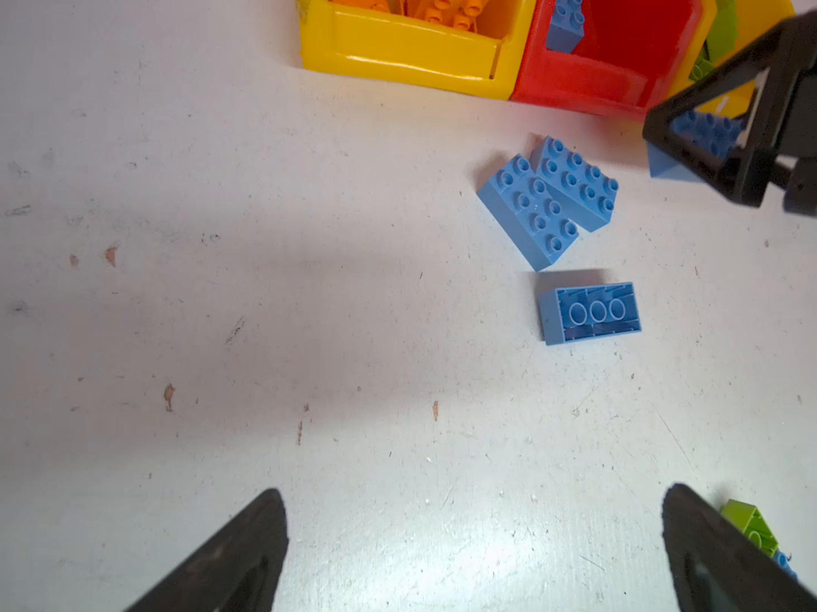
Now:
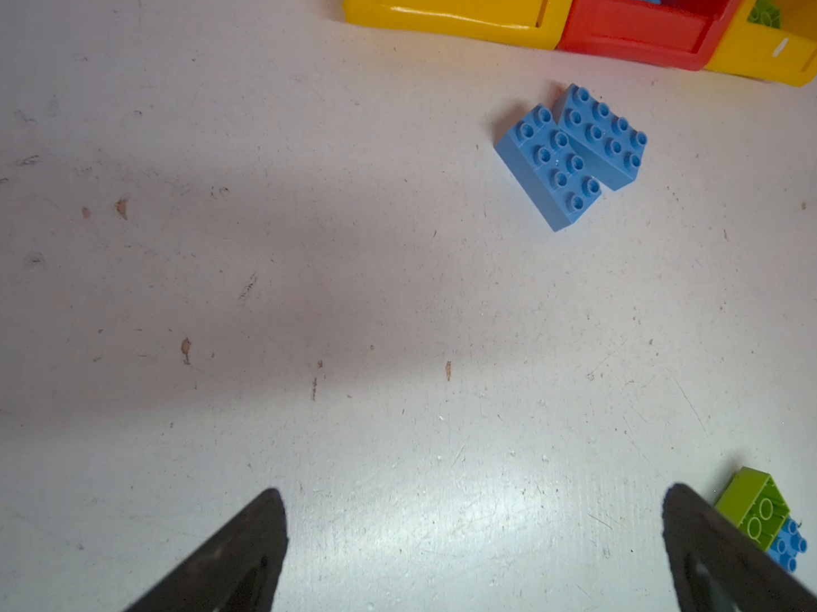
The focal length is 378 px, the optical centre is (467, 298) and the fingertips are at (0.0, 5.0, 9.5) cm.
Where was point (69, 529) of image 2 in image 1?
[31, 595]
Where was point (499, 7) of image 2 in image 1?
[454, 60]
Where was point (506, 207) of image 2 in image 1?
[490, 249]
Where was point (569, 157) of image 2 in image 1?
[547, 202]
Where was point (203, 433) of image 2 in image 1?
[183, 484]
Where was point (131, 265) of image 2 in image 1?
[116, 311]
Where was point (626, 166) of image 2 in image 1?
[600, 210]
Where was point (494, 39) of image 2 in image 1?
[450, 88]
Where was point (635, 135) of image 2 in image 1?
[608, 182]
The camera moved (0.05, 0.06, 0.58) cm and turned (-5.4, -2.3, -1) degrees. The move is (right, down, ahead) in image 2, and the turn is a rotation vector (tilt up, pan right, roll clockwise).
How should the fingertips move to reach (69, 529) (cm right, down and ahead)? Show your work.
Same point in image 1: (31, 595)
Lens distortion: small
Without the rotation = (31, 595) rotated by (5.4, 2.3, 1) degrees = (86, 524)
Parallax in x = 86 - 69 = 17 px
Pixels from centre = 86 - 467 = -381 px
Depth = (focal length × move right - pixels from centre × move ahead) / parallax = (378 × 0.05 - (-381) × 0.58) / 17 = (18.9 - (-220.98)) / 17 = 239.88 / 17 = 14.1 cm
Right of the camera ≈ -14.9 cm
Down from the camera ≈ 8.1 cm
Offset = (right, down, depth) - fingertips = (-14.9, 8.1, 14.1) - (0.0, 5.0, 9.5) = (-14.9, 3.1, 4.6) cm
Is that point where the fingertips would close? no
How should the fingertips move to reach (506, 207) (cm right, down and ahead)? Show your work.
Same point in image 1: (490, 249)
Lens distortion: small
Without the rotation = (490, 249) rotated by (5.4, 2.3, 1) degrees = (507, 213)
Parallax in y = 213 - 207 = 6 px, too small to triangulate
Depth ≈ 23.1 cm
Right of the camera ≈ 2.4 cm
Down from the camera ≈ -5.2 cm
Offset = (right, down, depth) - fingertips = (2.4, -5.2, 23.1) - (0.0, 5.0, 9.5) = (2.4, -10.2, 13.6) cm
Is that point where the fingertips would close? no
